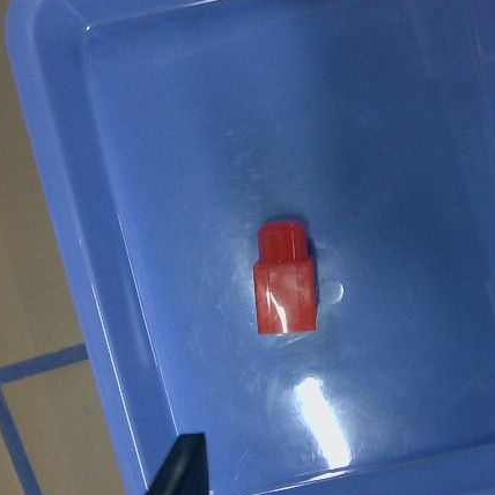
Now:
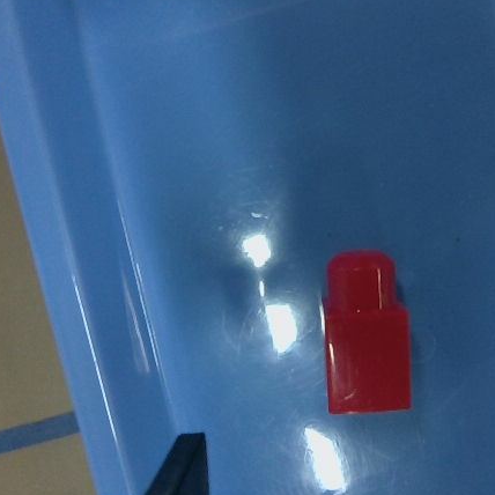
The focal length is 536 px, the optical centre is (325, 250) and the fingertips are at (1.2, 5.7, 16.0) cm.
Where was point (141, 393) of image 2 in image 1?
[135, 344]
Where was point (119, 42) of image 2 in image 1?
[114, 73]
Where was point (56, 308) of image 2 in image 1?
[73, 281]
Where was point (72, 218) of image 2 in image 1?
[82, 208]
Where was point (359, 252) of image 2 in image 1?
[279, 221]
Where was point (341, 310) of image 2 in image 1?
[265, 261]
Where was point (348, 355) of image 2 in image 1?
[268, 292]
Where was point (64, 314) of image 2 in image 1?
[79, 288]
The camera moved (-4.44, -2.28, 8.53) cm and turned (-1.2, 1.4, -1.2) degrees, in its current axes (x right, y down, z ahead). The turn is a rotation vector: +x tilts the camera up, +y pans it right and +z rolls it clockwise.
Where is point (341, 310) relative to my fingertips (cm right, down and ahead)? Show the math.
Match in image 1: (265, 261)
Lens distortion: small
Without the rotation = (265, 261) rotated by (1.2, -1.4, 1.2) degrees = (252, 248)
Shift in x = 252 - 341 = -89 px
Pixels from centre = 252 - 325 = -73 px
Depth = (focal length * move right - pixels from centre * move ahead) / shift = (536 * (-4.44) - (-73) * 8.53) / (-89) = (-2379.84 - (-622.69)) / (-89) = -1757.15 / (-89) = 19.7 cm
Right of the camera = (x - centre x) * depth / focal length = (341 - 325) * 19.7 / 536 = 0.6 cm
Down from the camera = (y - centre y) * depth / focal length = (310 - 250) * 19.7 / 536 = 2.2 cm
From the fingertips = (right, down, depth) - fingertips = (0.6, 2.2, 19.7) - (1.2, 5.7, 16.0) = (-0.6, -3.5, 3.7) cm
Between the fingers? no
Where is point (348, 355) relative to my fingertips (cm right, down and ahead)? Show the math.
Match in image 1: (268, 292)
Lens distortion: small
Without the rotation = (268, 292) rotated by (1.2, -1.4, 1.2) degrees = (254, 279)
Shift in x = 254 - 348 = -94 px
Pixels from centre = 254 - 325 = -71 px
Depth = (focal length * move right - pixels from centre * move ahead) / shift = (536 * (-4.44) - (-71) * 8.53) / (-94) = (-2379.84 - (-605.63)) / (-94) = -1774.21 / (-94) = 18.9 cm
Right of the camera = (x - centre x) * depth / focal length = (348 - 325) * 18.9 / 536 = 0.8 cm
Down from the camera = (y - centre y) * depth / focal length = (355 - 250) * 18.9 / 536 = 3.7 cm
From the fingertips = (right, down, depth) - fingertips = (0.8, 3.7, 18.9) - (1.2, 5.7, 16.0) = (-0.4, -2.0, 2.9) cm
Between the fingers? no
